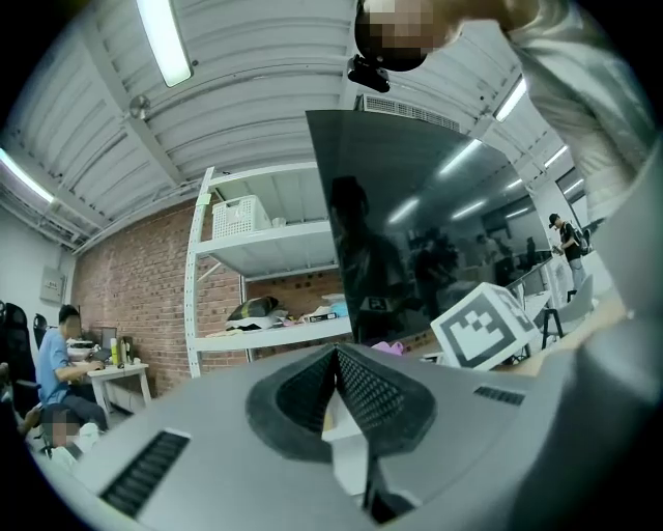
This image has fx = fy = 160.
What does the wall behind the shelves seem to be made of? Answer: It seems to be made of reddish-brown bricks.
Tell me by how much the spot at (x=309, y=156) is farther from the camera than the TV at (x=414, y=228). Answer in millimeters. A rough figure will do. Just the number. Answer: 1383
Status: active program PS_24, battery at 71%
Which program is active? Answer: The active program is PS_24.
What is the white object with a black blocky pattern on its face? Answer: A cube with a printed marker
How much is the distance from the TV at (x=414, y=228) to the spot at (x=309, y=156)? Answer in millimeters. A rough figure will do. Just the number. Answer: 1961
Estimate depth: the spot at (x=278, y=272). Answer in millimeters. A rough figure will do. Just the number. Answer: 1199
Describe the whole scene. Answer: This is a wide, fisheye view of an indoor workspace with a gripper's dark textured fingers at the front. A large dark screen stands near a white shelving unit, and a person leans in close at the upper right. Someone in a blue top sits by a small white table on the left, and another person stands in the background on the right.
